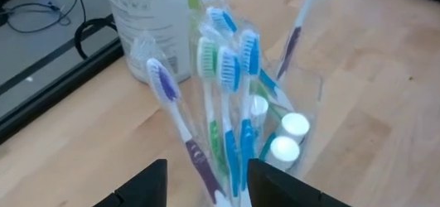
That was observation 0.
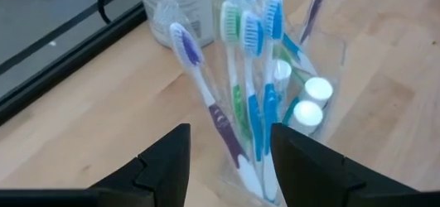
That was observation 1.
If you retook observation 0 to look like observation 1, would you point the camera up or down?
Down
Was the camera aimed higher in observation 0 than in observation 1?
Yes
